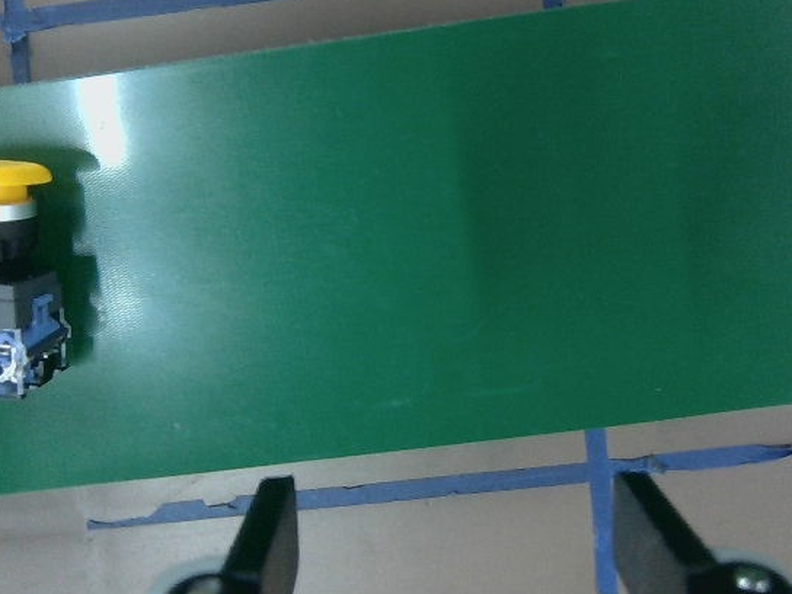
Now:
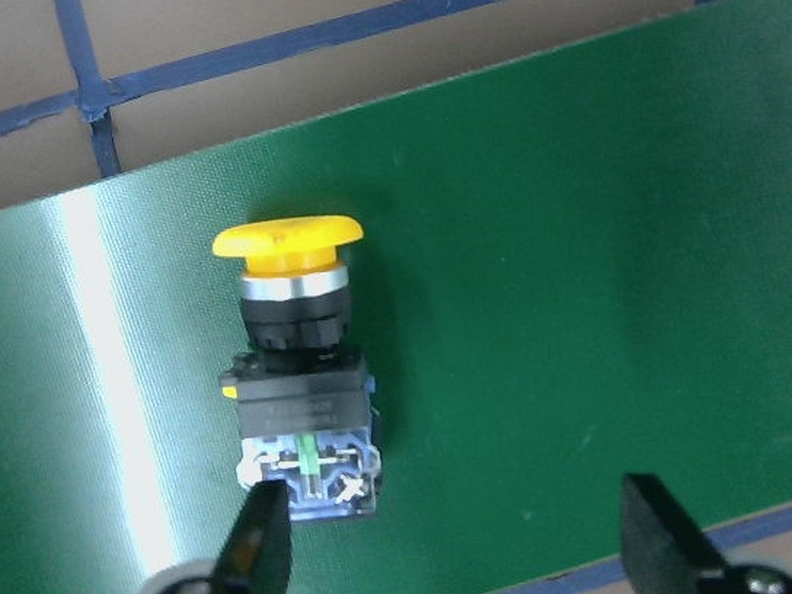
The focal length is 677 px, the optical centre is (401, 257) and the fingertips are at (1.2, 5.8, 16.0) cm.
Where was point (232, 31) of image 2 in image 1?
out of view
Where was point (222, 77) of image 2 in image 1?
[124, 20]
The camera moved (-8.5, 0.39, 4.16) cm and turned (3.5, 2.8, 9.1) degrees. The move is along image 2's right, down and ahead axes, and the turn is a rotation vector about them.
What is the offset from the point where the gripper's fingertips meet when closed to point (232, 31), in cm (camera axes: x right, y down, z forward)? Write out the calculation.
In image 1: out of view, so can't triangulate
Depth ≈ 26.5 cm
Right of the camera = (x − centre x) × depth / focal length = (232 − 401) × 26.5 / 677 = -6.6 cm
Down from the camera = (y − centre y) × depth / focal length = (31 − 257) × 26.5 / 677 = -8.8 cm
Offset = (right, down, depth) − fingertips = (-6.6, -8.8, 26.5) − (1.2, 5.8, 16.0) = (-7.8, -14.6, 10.5) cm
Between the fingers? no
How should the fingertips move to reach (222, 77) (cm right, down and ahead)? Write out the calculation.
In image 1: (124, 20)
Lens distortion: small
With the camera's turn undone = (124, 20) rotated by (-3.5, -2.8, -9.1) degrees = (59, 110)
Parallax in x = 59 − 222 = -163 px
Pixels from centre = 59 − 401 = -342 px
Depth = (focal length × move right − pixels from centre × move ahead) / parallax = (677 × (-8.5) − (-342) × 4.16) / (-163) = (-5754.5 − (-1422.72)) / (-163) = -4331.78 / (-163) = 26.6 cm
Right of the camera = (x − centre x) × depth / focal length = (222 − 401) × 26.6 / 677 = -7.0 cm
Down from the camera = (y − centre y) × depth / focal length = (77 − 257) × 26.6 / 677 = -7.1 cm
Offset = (right, down, depth) − fingertips = (-7.0, -7.1, 26.6) − (1.2, 5.8, 16.0) = (-8.2, -12.9, 10.6) cm
Between the fingers? no
